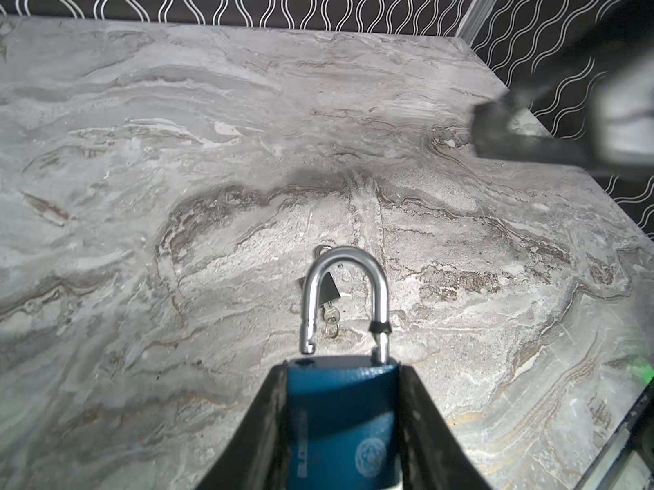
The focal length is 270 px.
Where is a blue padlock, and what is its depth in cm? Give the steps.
Position in the image: (340, 388)
Opposite edges: (287, 368), (397, 368)
Size in pixels = 397 - 287 = 110 px
Physical size: about 3.5 cm
Depth = focal length * physical size / size in pixels = 270 * 3.5 / 110 = 8.6 cm
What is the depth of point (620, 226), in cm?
48.8
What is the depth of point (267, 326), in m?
0.253
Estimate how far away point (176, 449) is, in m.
0.197
